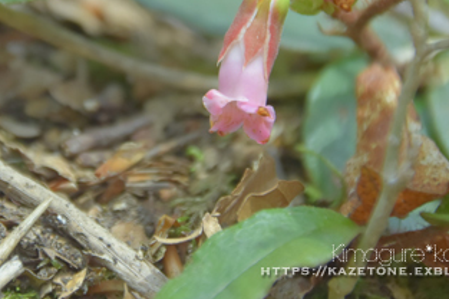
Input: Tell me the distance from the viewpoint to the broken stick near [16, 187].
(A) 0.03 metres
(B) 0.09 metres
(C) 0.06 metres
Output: B
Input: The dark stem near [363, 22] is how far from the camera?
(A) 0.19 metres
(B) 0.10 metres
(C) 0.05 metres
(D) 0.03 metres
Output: B
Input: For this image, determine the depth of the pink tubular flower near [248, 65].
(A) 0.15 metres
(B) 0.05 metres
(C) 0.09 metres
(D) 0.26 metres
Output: C
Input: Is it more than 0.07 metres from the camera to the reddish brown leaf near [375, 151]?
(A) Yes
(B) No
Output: A
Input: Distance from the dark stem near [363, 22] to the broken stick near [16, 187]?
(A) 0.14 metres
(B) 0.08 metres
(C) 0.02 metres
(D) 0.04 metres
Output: D
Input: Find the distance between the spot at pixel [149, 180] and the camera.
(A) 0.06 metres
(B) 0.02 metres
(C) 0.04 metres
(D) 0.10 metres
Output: D
